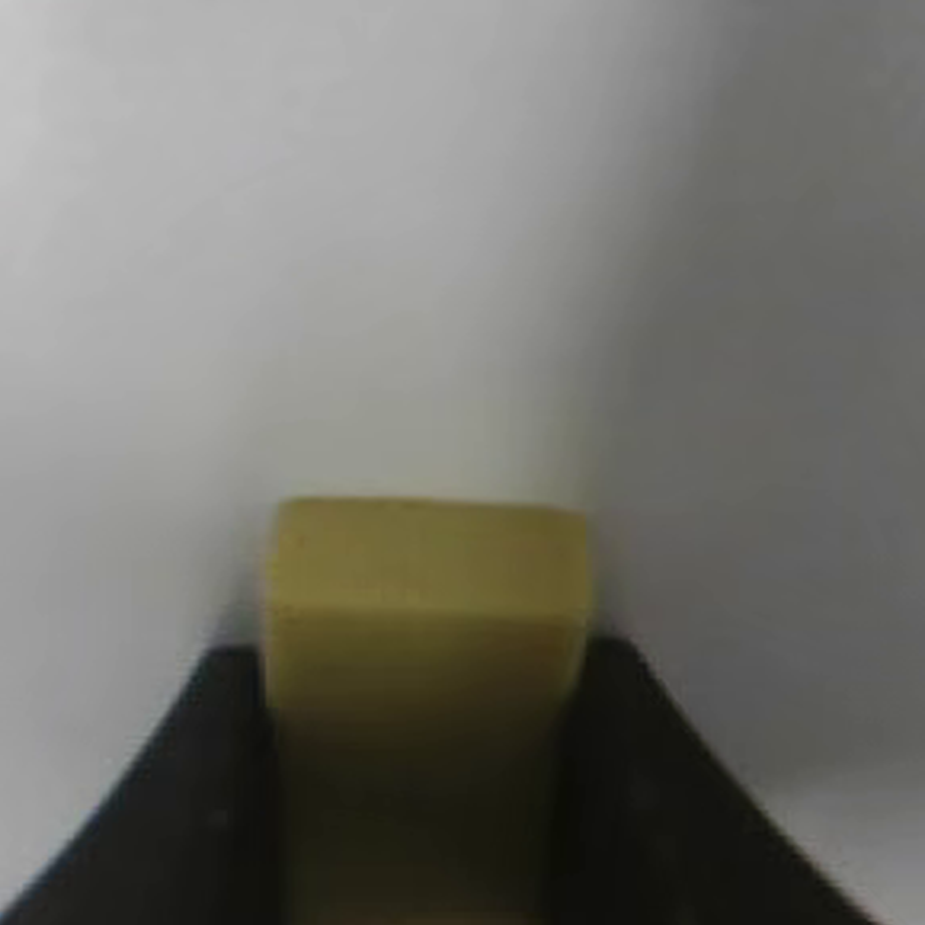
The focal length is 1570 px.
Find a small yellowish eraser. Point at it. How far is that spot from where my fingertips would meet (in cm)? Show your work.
Where the fingertips would meet: pixel (424, 773), depth ≈ 12.1 cm
Small yellowish eraser: pixel (417, 715), depth ≈ 10.5 cm
Forward = object depth - fingertip depth = 10.5 - 12.1 = -1.6 cm
Right of the fingertips ≈ 0.0 cm
Down from the fingertips ≈ -0.7 cm
Total distance = √(forward² + right² + down²) = √((-1.6)² + 0.0² + (-0.7)²) = 1.7 cm
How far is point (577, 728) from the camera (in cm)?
10.5
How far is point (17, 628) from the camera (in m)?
0.109
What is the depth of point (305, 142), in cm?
9.0
